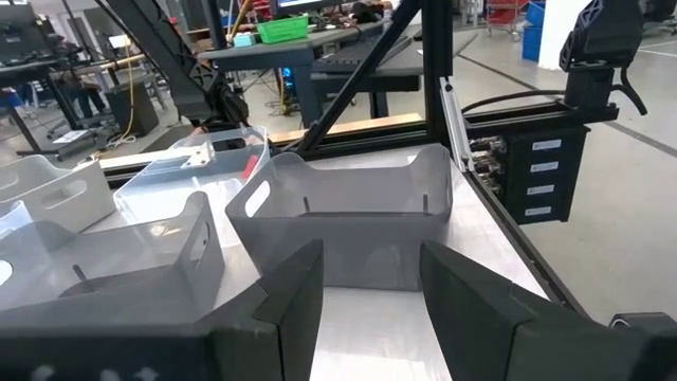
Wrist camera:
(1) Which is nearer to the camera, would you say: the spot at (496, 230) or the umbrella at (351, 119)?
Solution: Umbrella not visible.
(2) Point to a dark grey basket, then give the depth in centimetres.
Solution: (349, 221), 28 centimetres
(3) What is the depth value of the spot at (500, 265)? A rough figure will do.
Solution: Approximately 31 centimetres.
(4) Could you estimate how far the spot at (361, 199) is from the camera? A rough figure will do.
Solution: Approximately 41 centimetres.
